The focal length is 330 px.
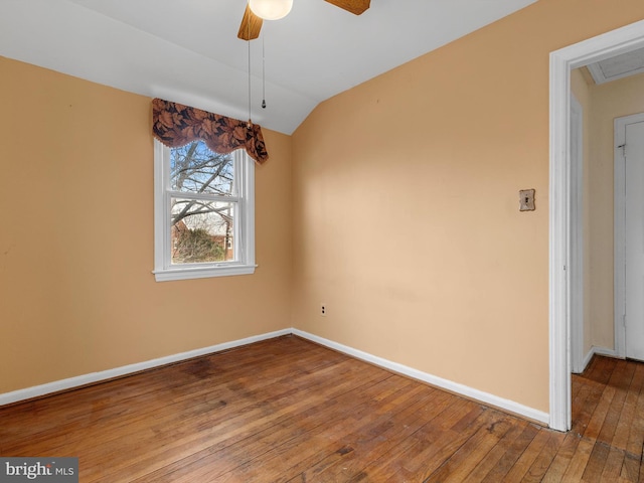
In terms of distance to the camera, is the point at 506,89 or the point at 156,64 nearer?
the point at 506,89

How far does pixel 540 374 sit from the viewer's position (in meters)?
2.09

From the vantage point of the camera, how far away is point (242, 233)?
3646 millimetres

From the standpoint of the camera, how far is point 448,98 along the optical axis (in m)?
2.52

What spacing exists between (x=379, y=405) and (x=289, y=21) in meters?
2.82

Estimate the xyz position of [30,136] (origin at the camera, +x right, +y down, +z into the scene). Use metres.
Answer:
(-2.14, -0.77, 2.40)

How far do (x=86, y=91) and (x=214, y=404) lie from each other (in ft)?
8.65

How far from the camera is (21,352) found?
94.1 inches

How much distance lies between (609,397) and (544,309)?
1.00 metres

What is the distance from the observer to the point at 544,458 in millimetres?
1749

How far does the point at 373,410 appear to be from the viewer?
2264mm

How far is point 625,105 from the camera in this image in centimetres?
301

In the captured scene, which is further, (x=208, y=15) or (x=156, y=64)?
(x=156, y=64)

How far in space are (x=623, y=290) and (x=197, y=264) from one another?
4073mm

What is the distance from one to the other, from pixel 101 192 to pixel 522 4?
3.37 meters

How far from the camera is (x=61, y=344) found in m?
2.54

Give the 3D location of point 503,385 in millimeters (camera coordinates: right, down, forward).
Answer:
(1250, 994, 2254)

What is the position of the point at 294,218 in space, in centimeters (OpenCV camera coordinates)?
(-34, -28, 403)

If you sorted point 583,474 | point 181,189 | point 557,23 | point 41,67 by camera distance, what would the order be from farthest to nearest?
point 181,189 > point 41,67 > point 557,23 > point 583,474

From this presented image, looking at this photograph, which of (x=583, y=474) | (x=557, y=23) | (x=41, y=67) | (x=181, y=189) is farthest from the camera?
(x=181, y=189)

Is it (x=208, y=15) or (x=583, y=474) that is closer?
(x=583, y=474)

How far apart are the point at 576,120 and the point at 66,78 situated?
4.17 meters

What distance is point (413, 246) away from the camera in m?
2.77
